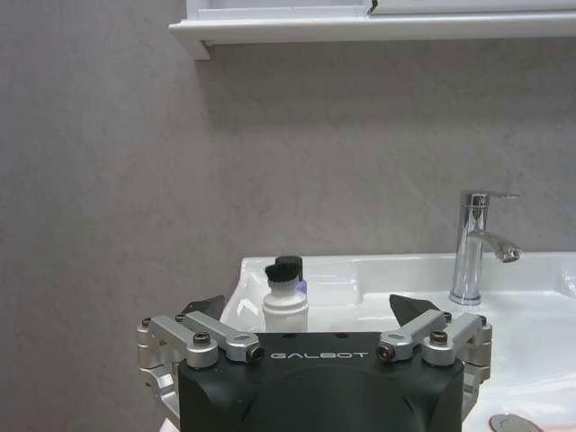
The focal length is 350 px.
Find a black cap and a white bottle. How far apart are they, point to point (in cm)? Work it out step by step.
Black cap: at (283, 272), depth: about 30.3 cm
White bottle: at (284, 306), depth: about 29.2 cm
Gap across the image: about 2.7 cm
Depth gap = 30.3 - 29.2 = 1.1 cm
Straight-line distance = sqrt(gap across the image^2 + depth gap^2) = sqrt(2.7^2 + 1.1^2) = 2.9 cm
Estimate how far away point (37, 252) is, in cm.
69.3
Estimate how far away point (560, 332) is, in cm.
54.7
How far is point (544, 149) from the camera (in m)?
0.649
